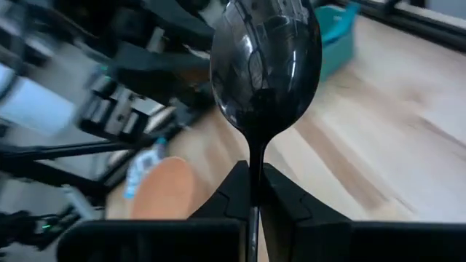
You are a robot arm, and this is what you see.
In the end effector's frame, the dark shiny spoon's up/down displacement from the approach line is 5 centimeters up.
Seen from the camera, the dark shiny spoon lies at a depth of 9 centimeters.
